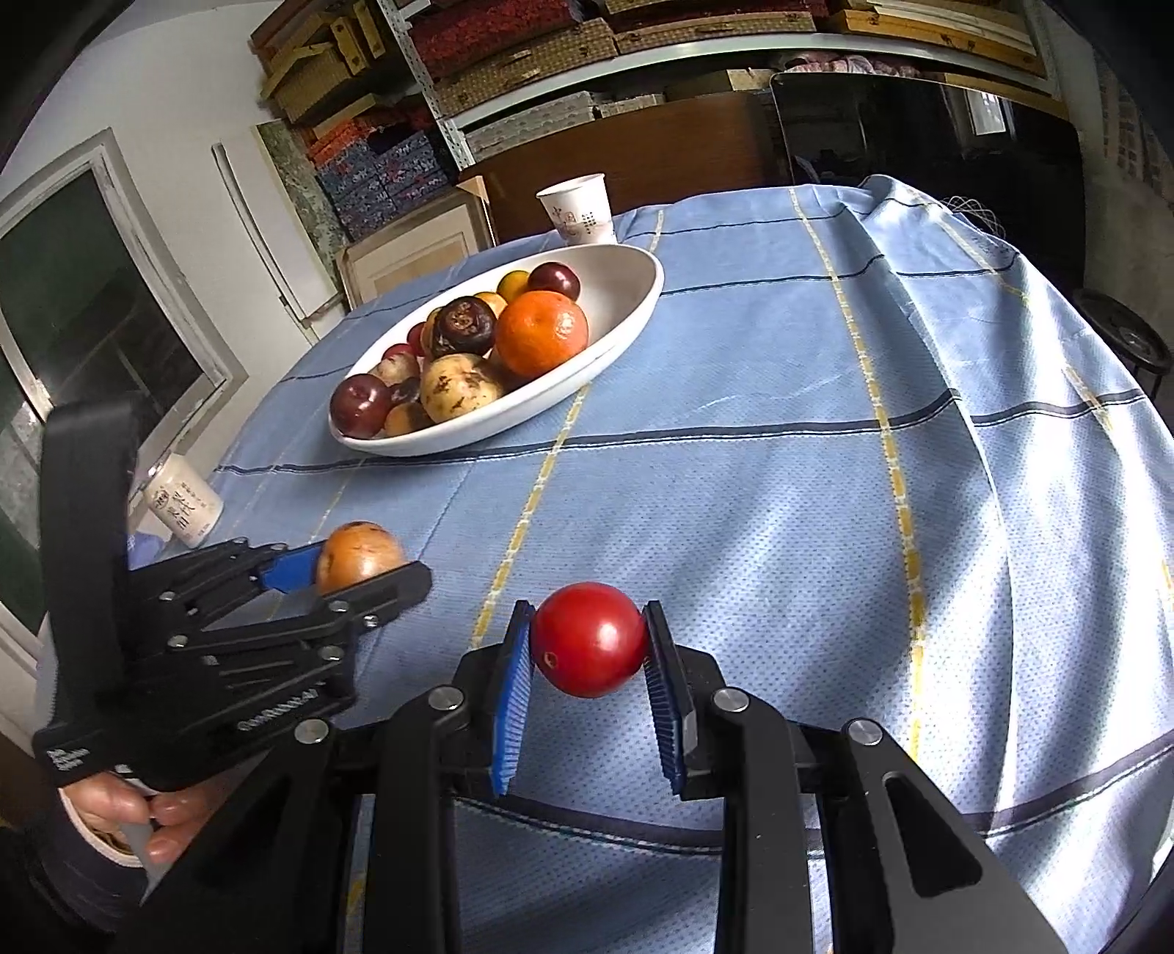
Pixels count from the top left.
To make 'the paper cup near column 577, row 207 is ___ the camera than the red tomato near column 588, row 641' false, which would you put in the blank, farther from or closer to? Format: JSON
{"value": "closer to"}
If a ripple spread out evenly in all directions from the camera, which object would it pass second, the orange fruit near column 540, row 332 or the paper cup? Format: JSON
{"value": "the paper cup"}
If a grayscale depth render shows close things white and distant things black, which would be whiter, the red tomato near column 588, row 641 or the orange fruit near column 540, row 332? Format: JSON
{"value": "the red tomato"}
